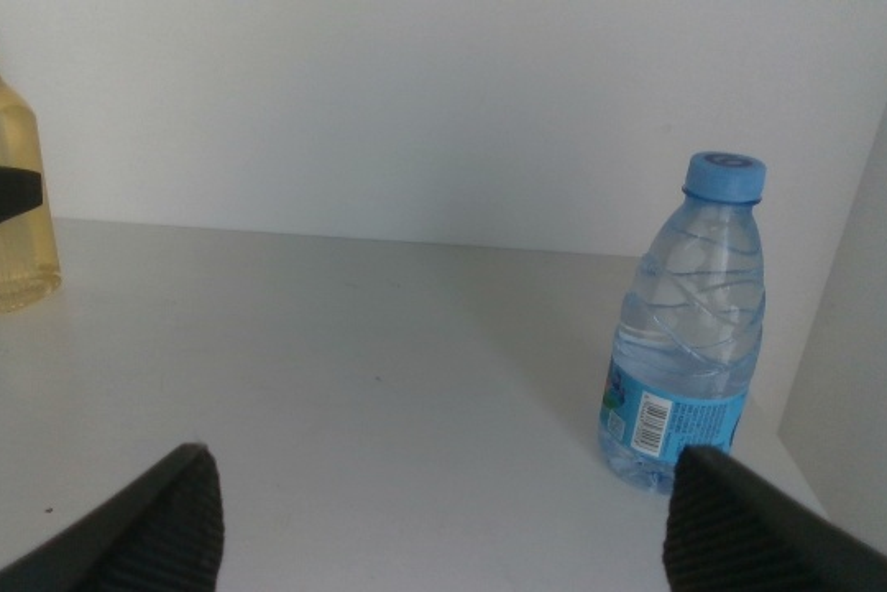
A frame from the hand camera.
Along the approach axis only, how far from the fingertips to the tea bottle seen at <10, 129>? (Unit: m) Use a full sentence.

In the gripper's forward direction, the gap from the tips to the tea bottle seen at <10, 129> measures 0.363 m.

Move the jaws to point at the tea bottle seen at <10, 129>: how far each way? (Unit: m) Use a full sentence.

The planar move that aligns the end effector with the tea bottle seen at <10, 129> is 0.253 m to the left and 0.008 m up.

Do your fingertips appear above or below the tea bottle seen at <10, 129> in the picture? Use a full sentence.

In the picture, the fingertips are below the tea bottle seen at <10, 129>.

